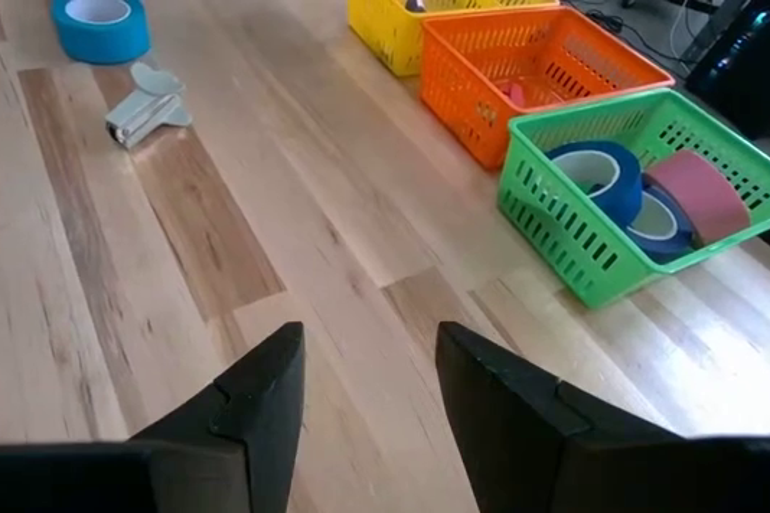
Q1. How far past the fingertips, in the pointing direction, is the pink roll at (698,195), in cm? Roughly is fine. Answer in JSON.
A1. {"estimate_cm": 16}

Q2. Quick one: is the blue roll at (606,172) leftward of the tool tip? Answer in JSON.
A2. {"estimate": false}

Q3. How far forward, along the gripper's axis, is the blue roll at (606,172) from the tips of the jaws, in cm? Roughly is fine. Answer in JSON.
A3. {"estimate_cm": 17}

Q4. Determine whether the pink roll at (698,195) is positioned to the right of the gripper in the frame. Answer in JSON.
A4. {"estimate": true}

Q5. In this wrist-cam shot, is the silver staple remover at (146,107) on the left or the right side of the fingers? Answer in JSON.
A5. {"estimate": "left"}

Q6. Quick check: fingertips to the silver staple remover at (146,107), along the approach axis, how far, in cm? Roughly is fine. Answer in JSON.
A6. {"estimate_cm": 19}

